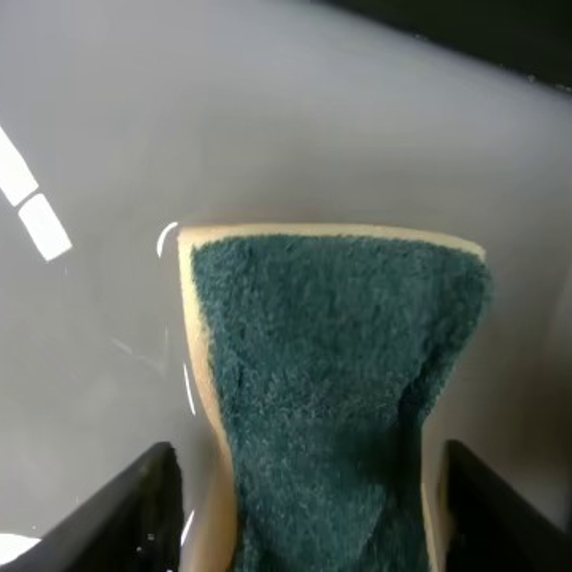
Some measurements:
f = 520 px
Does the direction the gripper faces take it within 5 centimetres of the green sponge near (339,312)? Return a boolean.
True
